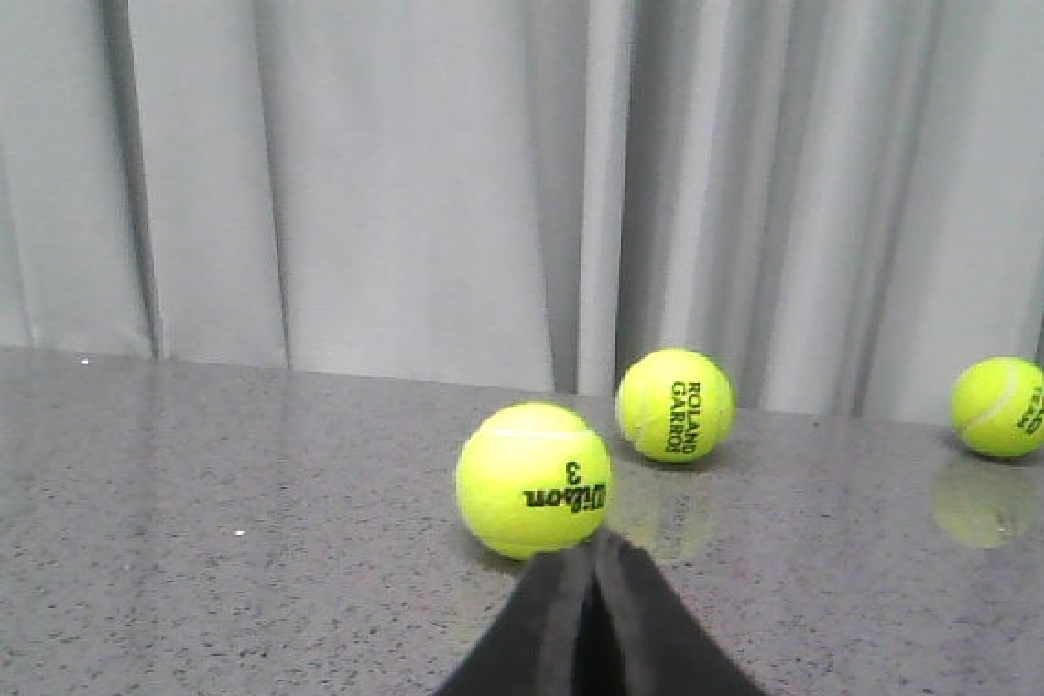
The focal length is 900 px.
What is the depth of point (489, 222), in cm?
63.3
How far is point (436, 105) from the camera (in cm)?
60.9
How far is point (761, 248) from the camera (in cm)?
65.3
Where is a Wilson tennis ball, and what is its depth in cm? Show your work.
Location: (532, 467)
Endpoints: (459, 499), (608, 456)
Size in pixels = √((608 − 459)² + (499 − 456)²) = 155 px
Real size ≈ 6.7 cm
Distance = focal length × real size / size in pixels = 900 × 6.7 / 155 = 38.9 cm
